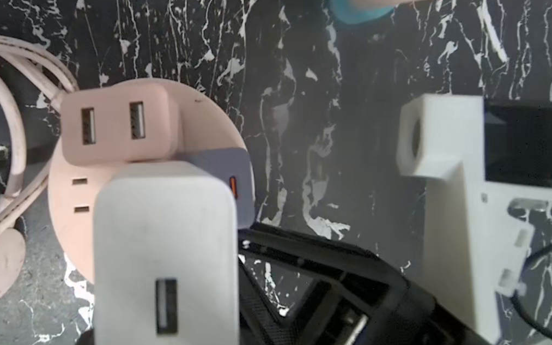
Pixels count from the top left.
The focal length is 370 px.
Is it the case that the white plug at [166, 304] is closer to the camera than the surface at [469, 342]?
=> Yep.
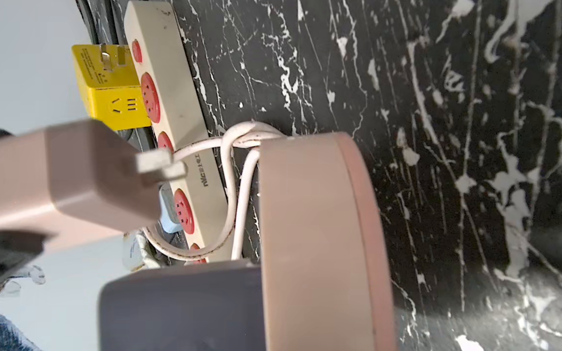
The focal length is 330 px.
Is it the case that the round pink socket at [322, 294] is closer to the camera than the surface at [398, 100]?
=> Yep.
